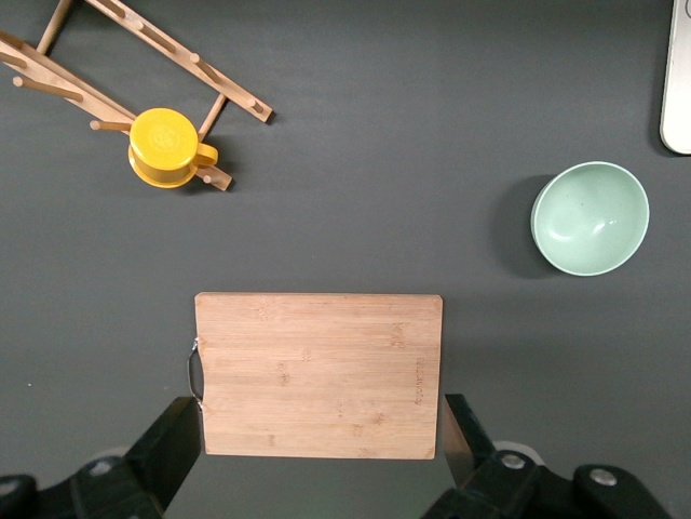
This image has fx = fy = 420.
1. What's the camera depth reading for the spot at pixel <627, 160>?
Roughly 52.8 centimeters.
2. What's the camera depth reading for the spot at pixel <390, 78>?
Roughly 51.8 centimeters.
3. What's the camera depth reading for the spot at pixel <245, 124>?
Roughly 53.1 centimeters.
